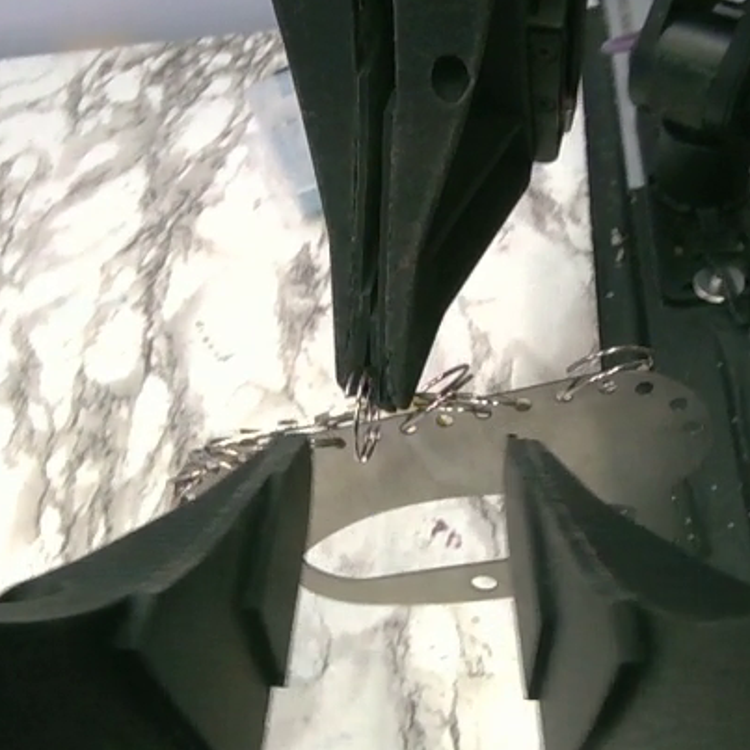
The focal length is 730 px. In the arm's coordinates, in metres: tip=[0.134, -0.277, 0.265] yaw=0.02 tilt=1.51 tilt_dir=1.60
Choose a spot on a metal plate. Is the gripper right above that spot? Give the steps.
Metal plate: at (633, 434)
Going straight down, the gripper lands at: (513, 710)
Gap right in the picture ≈ 0.050 m
Gap up in the picture ≈ 0.021 m
Picture right, in the arm's axes = (cos(yaw), sin(yaw)) = (cos(0.02), sin(0.02)) = (1.000, 0.020)
Picture up, in the arm's axes = (-sin(yaw), cos(yaw)) = (-0.020, 1.000)
Move = gap right × picture right + gap up × picture up = 0.050 × (1.000, 0.020) + 0.021 × (-0.020, 1.000) = (0.050, 0.022) m
Target = tip + move = (0.134, -0.277) + (0.050, 0.022) = (0.184, -0.255) m
Length of the move = √(0.050² + 0.022²) = 0.055 m
Lined up (within 0.02 m)? 0.055 ≥ 0.02, so no
